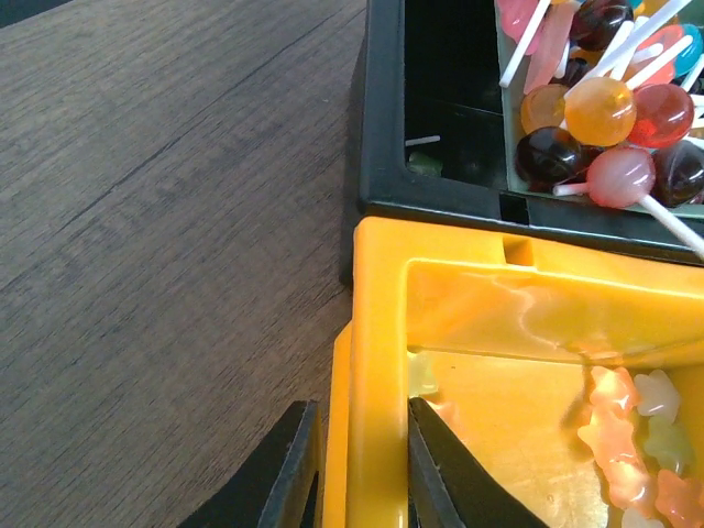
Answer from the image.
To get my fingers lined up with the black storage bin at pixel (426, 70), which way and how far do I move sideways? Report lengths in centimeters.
Roughly 3.0 centimeters right.
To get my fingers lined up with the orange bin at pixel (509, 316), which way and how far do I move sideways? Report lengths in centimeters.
Roughly 4.1 centimeters right.
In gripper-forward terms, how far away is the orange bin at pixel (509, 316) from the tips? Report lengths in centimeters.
3.0 centimeters or so.
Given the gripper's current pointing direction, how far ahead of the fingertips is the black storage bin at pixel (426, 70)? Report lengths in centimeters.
The black storage bin at pixel (426, 70): 13.4 centimeters.
